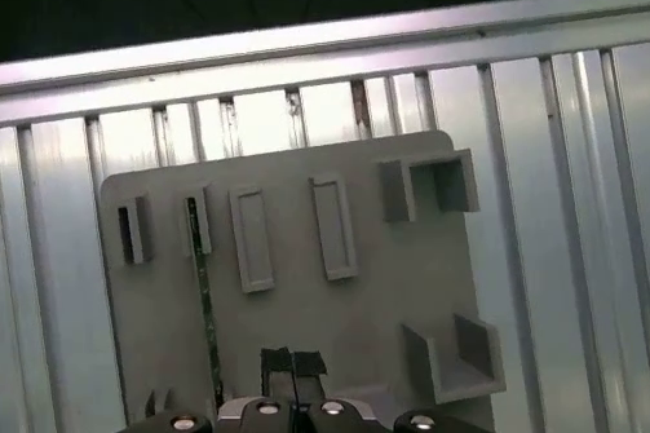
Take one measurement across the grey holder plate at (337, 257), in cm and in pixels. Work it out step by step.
Physical span ≈ 20.9 cm
Edge pixels: (113, 312), (470, 262)
Span in the image = √((470 - 113)² + (312 - 262)²) = 360 px
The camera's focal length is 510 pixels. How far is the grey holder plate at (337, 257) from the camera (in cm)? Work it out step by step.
Distance from the camera = focal length × physical span / span in the image = 510 × 20.9 / 360 = 29.6 cm
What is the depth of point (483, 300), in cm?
30.5
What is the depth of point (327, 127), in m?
0.306
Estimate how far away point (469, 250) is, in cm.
30.1
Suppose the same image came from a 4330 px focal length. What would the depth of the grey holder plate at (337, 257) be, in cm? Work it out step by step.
Distance from the camera = focal length × physical span / span in the image = 4330 × 20.9 / 360 = 251.4 cm
